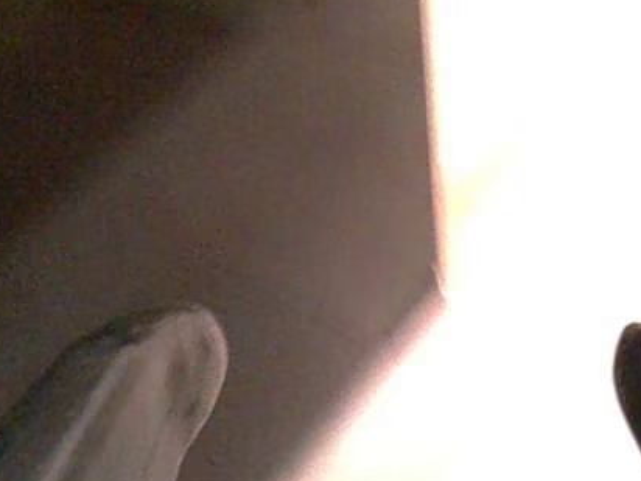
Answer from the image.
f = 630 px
Input: Point 427,405 closer than 2000 millimetres to the lens?
Output: yep
Input: Camera distance of point 433,408? A rough figure will do.
Output: 889 millimetres
Input: Give the 3D distance separating point 157,360 and point 212,327. A rough figure will do.
Output: 22 millimetres
Input: Find the real distance, not the image one, between point 427,405 and point 385,427. A rough figure will do.
Output: 71 millimetres
Input: If you measured straight from point 433,408 to point 179,385 with a ruler, what would you get? A rough figure will do.
Output: 851 millimetres
Input: What's the range from the camera to point 385,427? A rough figure will do.
Output: 877 millimetres
